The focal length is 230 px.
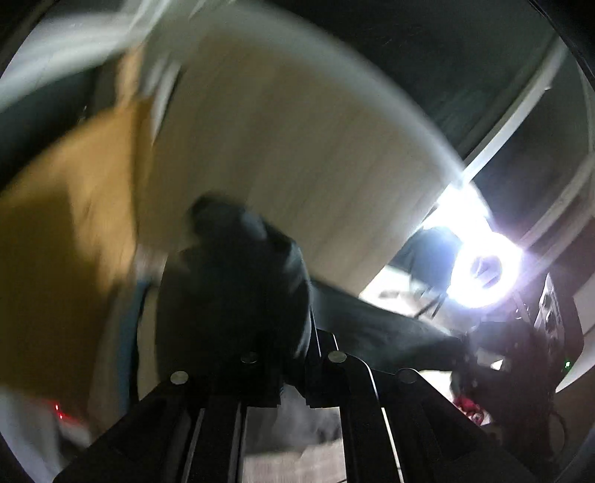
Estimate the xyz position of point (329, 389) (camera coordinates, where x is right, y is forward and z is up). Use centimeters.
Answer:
(1.2, 7.1, -5.1)

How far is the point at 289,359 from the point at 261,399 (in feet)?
0.076

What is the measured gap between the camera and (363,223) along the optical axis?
0.493m

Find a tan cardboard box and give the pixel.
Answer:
(67,230)

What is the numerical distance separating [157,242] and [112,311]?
0.603 feet

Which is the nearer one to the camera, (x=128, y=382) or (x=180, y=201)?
(x=128, y=382)

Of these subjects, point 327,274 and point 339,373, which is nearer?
point 339,373

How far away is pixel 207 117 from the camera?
28.9 centimetres

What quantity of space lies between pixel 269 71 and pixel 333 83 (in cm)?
10.3

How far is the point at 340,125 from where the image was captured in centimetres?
33.5

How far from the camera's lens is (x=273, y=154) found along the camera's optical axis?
13.88 inches

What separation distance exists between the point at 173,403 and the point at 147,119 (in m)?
0.389

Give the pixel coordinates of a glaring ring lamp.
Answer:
(480,268)

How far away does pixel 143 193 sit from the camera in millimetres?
358

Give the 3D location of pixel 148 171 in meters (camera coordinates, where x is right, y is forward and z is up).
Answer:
(-0.264, 0.333, 0.140)

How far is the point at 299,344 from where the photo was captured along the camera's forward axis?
3.59 inches

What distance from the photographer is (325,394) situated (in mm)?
68

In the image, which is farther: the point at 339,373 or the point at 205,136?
the point at 205,136

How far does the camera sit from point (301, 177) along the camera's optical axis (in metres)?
0.392
